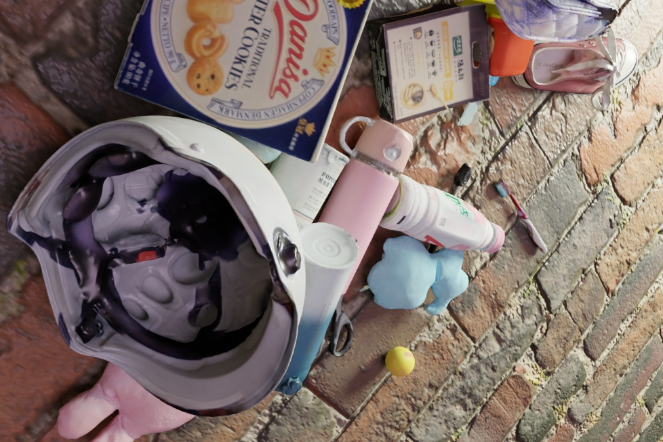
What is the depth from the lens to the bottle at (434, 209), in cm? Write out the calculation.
Edge pixels: (391, 200), (501, 246)
Real span parallel to the image plane: about 15.1 cm
Apparent span = sqrt((501 - 391)^2 + (246 - 200)^2) = 119 px
Focal length: about 620 px
Depth = focal length * real span / apparent span = 620 * 15.1 / 119 = 78.7 cm
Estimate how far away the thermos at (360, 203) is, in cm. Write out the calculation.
Edge pixels: (407, 131), (343, 292)
Real span parallel to the image plane: about 19.7 cm
Apparent span = sqrt((407 - 343)^2 + (292 - 131)^2) = 173 px
Depth = focal length * real span / apparent span = 620 * 19.7 / 173 = 70.6 cm
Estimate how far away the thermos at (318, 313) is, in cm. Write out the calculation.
Edge pixels: (319, 222), (294, 393)
Real span parallel to the image plane: about 18.6 cm
Apparent span = sqrt((319 - 294)^2 + (393 - 222)^2) = 173 px
Depth = focal length * real span / apparent span = 620 * 18.6 / 173 = 66.7 cm
